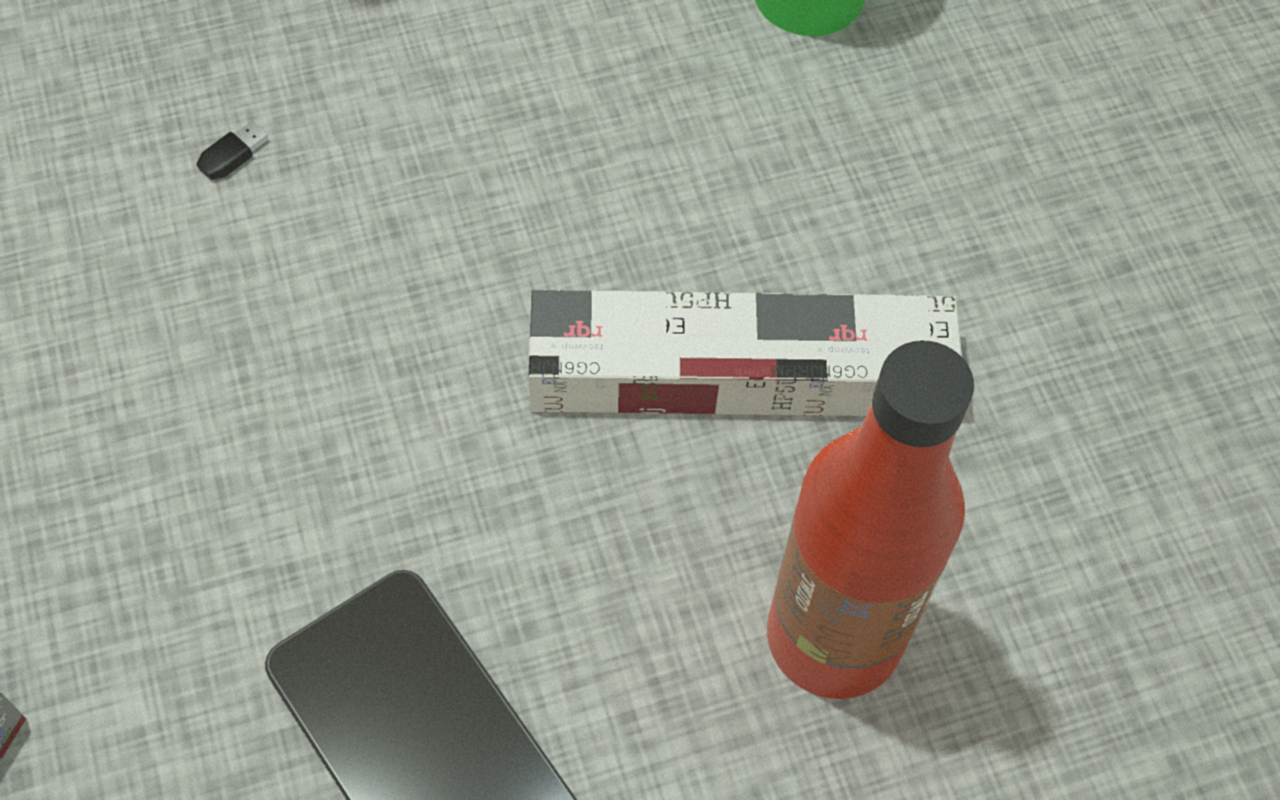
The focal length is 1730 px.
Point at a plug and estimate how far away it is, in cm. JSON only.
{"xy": [231, 151], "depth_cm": 85.1}
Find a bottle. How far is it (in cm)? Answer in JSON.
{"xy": [873, 529], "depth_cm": 60.0}
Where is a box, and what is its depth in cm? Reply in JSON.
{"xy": [722, 350], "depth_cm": 77.5}
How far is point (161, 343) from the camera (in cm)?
80.9
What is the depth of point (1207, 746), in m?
0.732
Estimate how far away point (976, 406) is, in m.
0.805
